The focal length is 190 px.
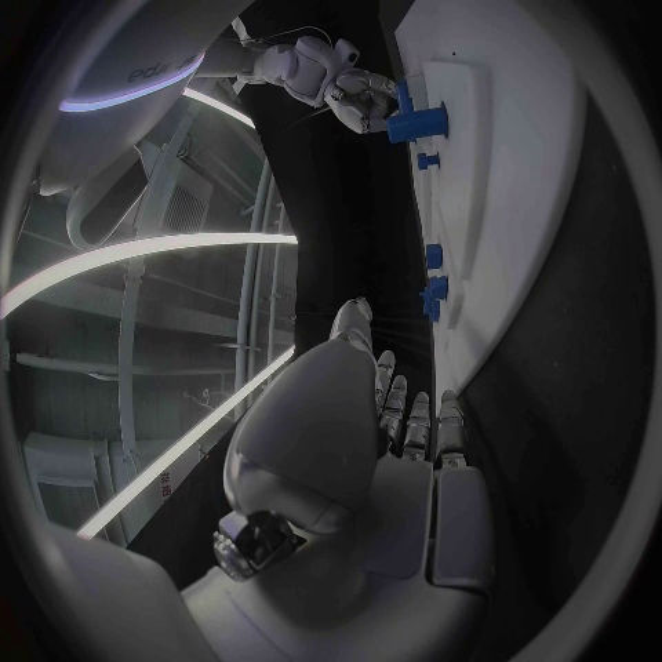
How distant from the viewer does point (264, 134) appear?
3.423 ft

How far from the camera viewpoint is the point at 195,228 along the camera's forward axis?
5.902ft

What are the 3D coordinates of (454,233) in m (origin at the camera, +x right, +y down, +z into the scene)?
(0.080, -0.053, 0.102)

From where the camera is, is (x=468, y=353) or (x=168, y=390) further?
(x=168, y=390)

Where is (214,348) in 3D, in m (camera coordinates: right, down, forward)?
(-1.494, 0.142, 2.078)

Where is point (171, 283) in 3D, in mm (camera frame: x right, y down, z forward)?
(-1788, -450, 1592)

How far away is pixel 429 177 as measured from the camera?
0.603 feet

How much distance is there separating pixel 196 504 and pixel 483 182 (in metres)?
1.090

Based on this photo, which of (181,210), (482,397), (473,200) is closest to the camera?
(473,200)

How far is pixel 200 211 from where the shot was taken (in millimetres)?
1852

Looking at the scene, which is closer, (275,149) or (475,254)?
(475,254)

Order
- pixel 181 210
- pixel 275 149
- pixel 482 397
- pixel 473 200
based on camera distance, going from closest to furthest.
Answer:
pixel 473 200, pixel 482 397, pixel 275 149, pixel 181 210

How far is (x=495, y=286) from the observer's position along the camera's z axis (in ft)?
0.205

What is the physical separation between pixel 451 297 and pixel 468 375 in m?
0.048

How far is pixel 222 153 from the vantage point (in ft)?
6.371

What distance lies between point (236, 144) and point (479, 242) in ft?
11.118

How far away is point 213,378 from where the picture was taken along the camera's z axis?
6.869ft

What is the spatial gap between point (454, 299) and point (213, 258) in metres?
2.579

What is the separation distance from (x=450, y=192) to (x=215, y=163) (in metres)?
3.082

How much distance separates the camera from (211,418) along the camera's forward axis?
1380 millimetres

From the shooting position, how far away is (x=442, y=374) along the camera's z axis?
0.684 feet

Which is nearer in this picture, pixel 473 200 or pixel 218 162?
pixel 473 200

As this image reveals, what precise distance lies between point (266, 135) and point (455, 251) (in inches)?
62.70
